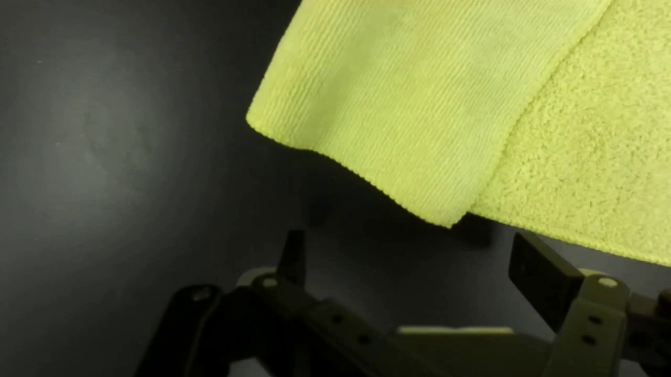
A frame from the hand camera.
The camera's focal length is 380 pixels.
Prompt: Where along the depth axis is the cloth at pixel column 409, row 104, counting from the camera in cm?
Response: around 15.5 cm

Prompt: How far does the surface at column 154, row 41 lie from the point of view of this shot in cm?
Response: around 17.2 cm

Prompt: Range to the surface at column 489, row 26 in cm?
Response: around 14.6 cm

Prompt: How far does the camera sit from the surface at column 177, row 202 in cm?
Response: around 18.3 cm

